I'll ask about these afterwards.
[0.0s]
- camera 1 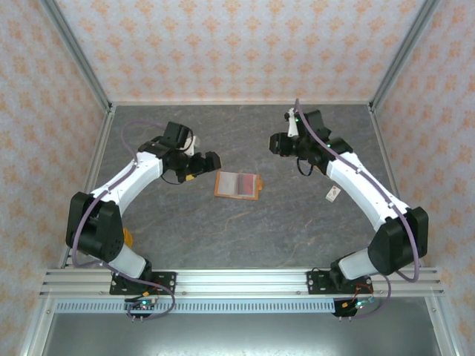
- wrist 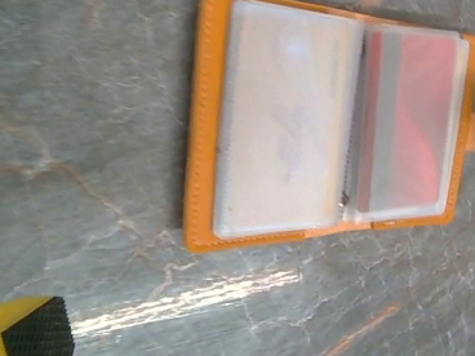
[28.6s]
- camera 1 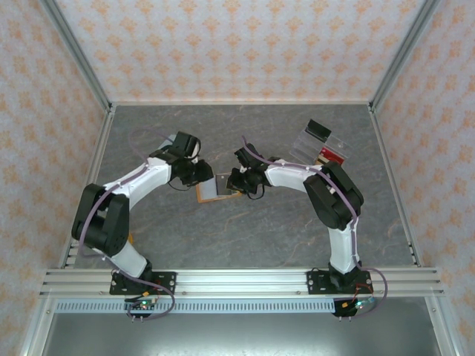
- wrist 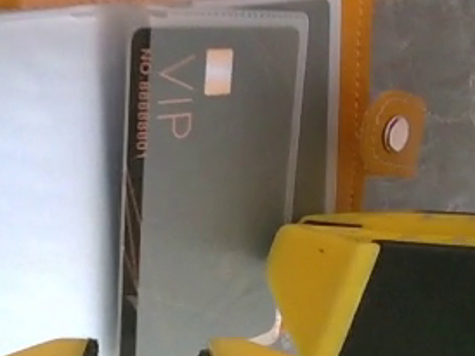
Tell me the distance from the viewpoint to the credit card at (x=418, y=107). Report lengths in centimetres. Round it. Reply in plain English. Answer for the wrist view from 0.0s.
The estimated depth of the credit card at (x=418, y=107) from the camera is 25 cm.
